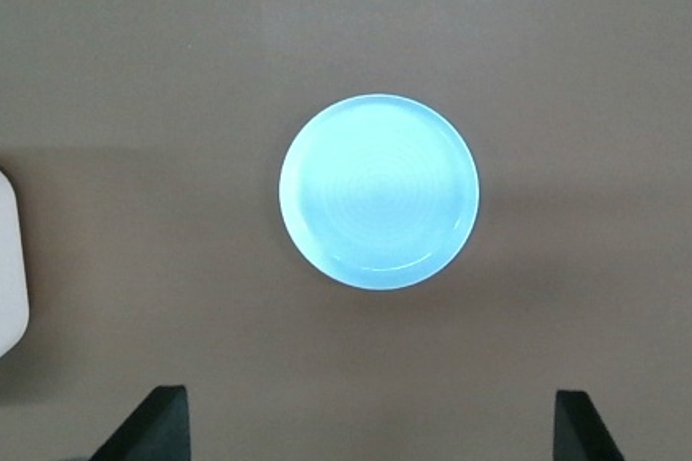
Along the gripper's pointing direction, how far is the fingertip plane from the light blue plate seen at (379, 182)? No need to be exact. around 17 inches
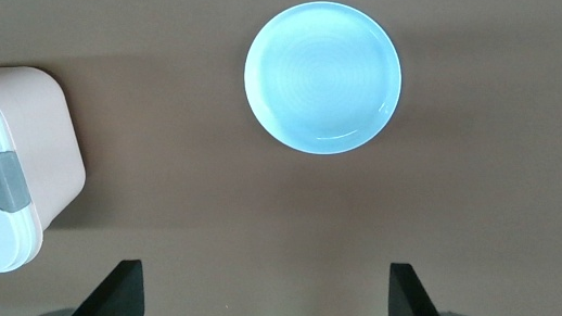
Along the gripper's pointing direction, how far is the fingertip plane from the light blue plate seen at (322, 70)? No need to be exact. around 14 inches
